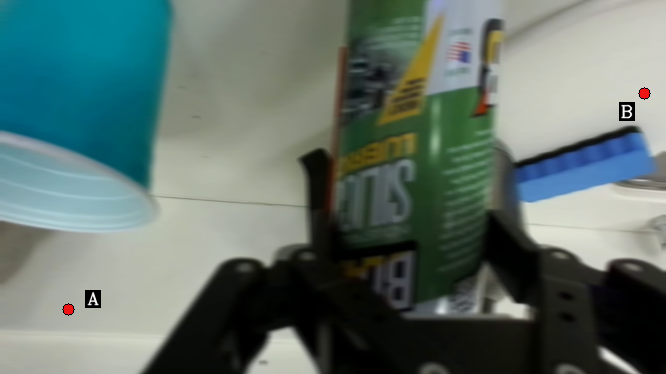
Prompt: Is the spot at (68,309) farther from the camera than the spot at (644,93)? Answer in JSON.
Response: {"answer": true}

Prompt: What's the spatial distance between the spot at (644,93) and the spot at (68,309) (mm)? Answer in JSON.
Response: {"answer_mm": 524}

